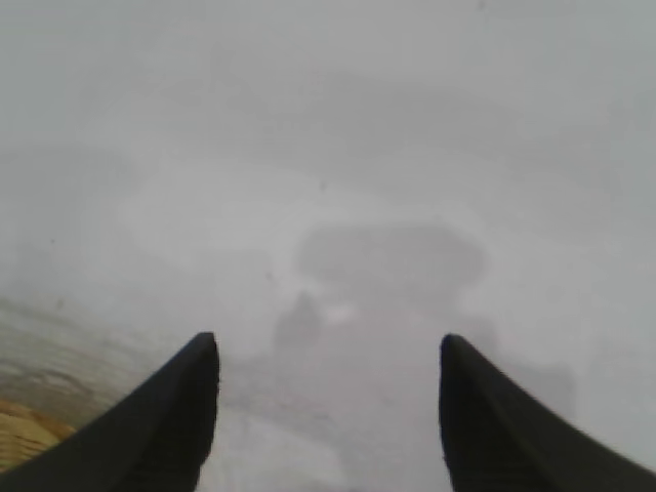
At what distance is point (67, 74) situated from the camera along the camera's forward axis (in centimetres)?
27.0

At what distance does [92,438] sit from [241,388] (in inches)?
6.63

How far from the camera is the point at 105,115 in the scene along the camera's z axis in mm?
265

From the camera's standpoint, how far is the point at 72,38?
27.3cm

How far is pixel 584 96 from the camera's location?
23.7 centimetres

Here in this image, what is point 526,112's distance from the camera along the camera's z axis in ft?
0.785

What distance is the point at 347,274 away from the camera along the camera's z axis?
0.790ft

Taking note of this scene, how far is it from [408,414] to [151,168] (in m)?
0.167

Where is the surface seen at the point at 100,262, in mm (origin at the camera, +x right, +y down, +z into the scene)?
(-112, 14, 256)

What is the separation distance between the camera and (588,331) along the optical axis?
226mm

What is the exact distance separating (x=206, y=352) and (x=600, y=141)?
202 mm

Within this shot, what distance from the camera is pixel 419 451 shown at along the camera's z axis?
0.229 metres

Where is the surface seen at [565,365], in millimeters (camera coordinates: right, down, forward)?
(99, 56, 225)

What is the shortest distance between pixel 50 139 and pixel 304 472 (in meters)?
0.203

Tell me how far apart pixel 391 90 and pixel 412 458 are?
166 mm

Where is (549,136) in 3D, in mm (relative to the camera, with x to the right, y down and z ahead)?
(98, -44, 237)

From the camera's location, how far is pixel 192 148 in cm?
25.7
